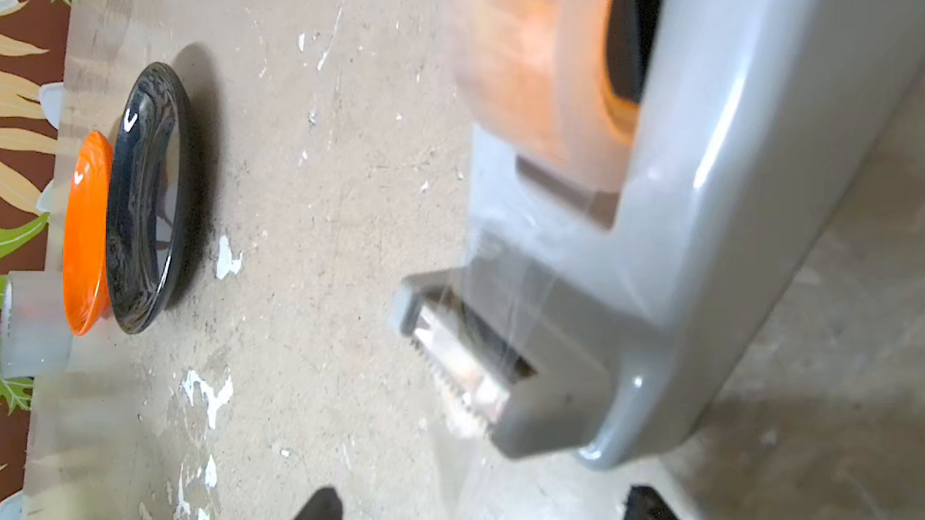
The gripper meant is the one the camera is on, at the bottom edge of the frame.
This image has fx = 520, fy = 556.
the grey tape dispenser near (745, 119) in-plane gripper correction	right by 0.031 m, up by 0.070 m
